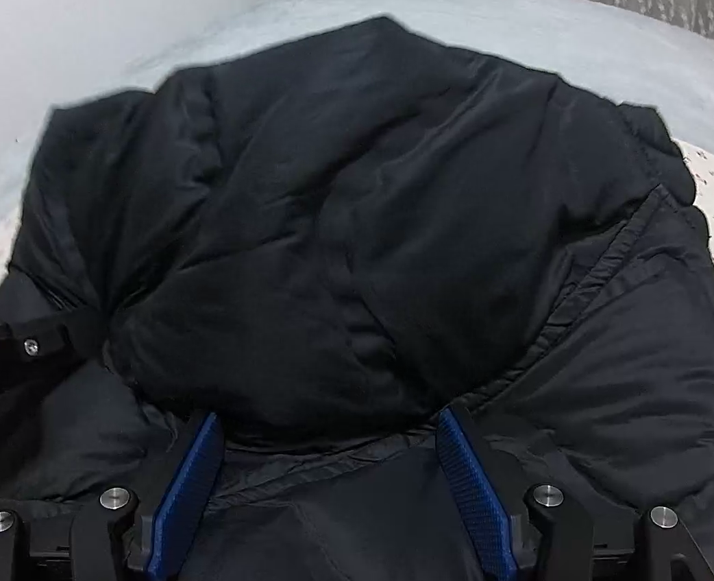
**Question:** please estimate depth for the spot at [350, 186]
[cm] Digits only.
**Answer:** 14

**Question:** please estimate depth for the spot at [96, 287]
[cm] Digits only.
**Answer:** 17

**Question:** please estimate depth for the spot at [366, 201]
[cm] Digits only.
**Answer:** 13

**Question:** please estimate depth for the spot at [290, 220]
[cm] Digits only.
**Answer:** 14

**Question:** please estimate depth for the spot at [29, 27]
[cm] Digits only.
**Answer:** 82

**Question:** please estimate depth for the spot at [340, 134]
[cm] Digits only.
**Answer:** 14

